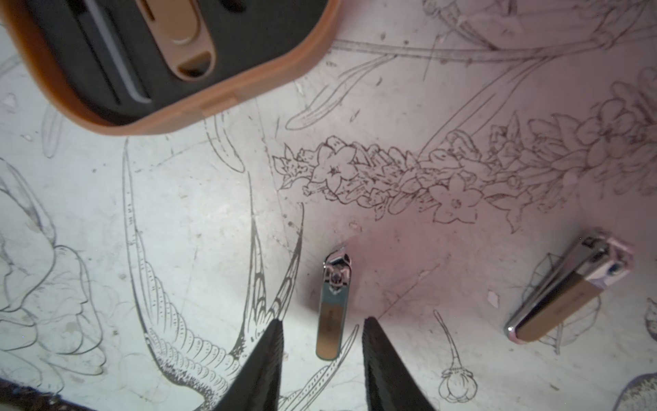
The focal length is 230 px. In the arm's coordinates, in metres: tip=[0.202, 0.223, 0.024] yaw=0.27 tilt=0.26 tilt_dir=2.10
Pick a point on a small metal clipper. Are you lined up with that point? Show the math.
Small metal clipper: at (332, 306)
Spot straight below the gripper: (326, 314)
Offset right in the picture ≈ 0.002 m
Offset up in the picture ≈ 0.005 m
Picture right, in the arm's axes = (cos(yaw), sin(yaw)) = (cos(0.27), sin(0.27)) = (0.964, 0.267)
Picture up, in the arm's axes = (-sin(yaw), cos(yaw)) = (-0.267, 0.964)
Move = offset right × picture right + offset up × picture up = 0.002 × (0.964, 0.267) + 0.005 × (-0.267, 0.964) = (0.001, 0.005) m
Goal = tip + move = (0.202, 0.223) + (0.001, 0.005) = (0.203, 0.228) m
Distance to move = √(0.001² + 0.005²) = 0.005 m
Lined up (within 0.02 m)? 0.005 < 0.02, so yes
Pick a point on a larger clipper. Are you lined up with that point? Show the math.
Larger clipper: at (565, 291)
Spot straight below the gripper: (326, 314)
Offset right in the picture ≈ 0.097 m
Offset up in the picture ≈ 0.018 m
Picture right, in the arm's axes = (cos(yaw), sin(yaw)) = (cos(0.27), sin(0.27)) = (0.964, 0.267)
Picture up, in the arm's axes = (-sin(yaw), cos(yaw)) = (-0.267, 0.964)
Move = offset right × picture right + offset up × picture up = 0.097 × (0.964, 0.267) + 0.018 × (-0.267, 0.964) = (0.089, 0.043) m
Goal = tip + move = (0.202, 0.223) + (0.089, 0.043) = (0.291, 0.266) m
Distance to move = √(0.089² + 0.043²) = 0.099 m
Lined up (within 0.02 m)? 0.099 ≥ 0.02, so no
